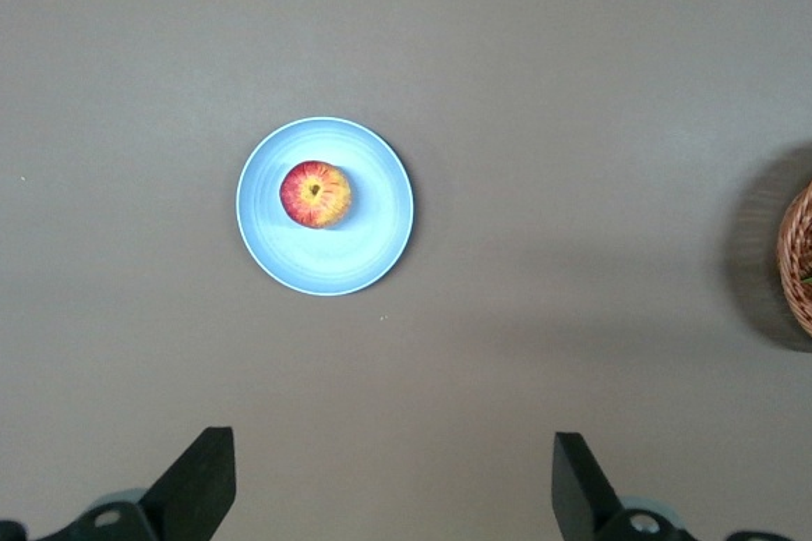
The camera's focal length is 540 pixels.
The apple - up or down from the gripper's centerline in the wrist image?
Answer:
up
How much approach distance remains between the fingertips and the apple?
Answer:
about 406 mm
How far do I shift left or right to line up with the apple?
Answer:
left 105 mm
